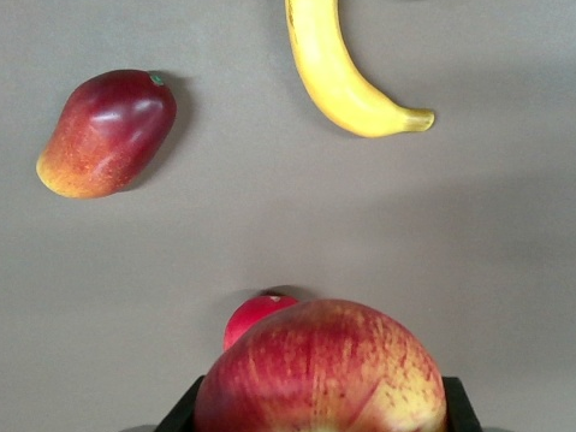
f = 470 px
I'd like the real length of the red-orange mango-like fruit at 105,131, please. Give it in inches. A rough figure will do. Number only. Answer: 4
Work out how far the red-orange mango-like fruit at 105,131 is from the camera's viewpoint. Give it in inches. A rough figure will do. Number only. Answer: 13
distance from the long yellow banana at 326,52 to the apple at 321,409? Give it in inches. A rough figure will do. Number only. Answer: 10
Seen from the camera, which is farther off, the long yellow banana at 326,52 or the apple at 321,409? Answer: long yellow banana
